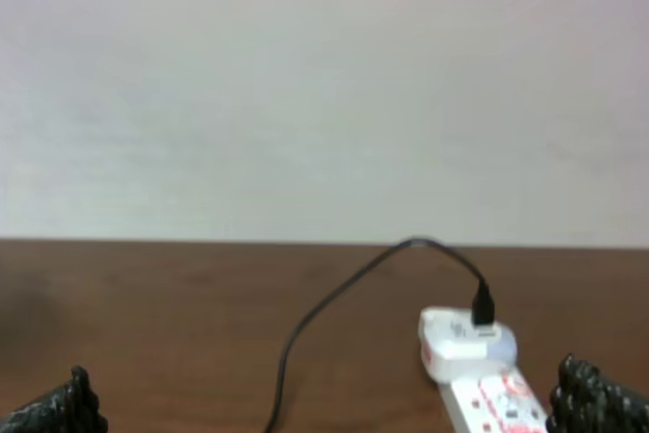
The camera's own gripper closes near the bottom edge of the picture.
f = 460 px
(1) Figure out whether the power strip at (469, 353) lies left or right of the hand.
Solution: right
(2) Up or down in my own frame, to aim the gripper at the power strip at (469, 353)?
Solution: down
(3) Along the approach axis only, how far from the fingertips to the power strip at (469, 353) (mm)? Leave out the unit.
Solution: 212
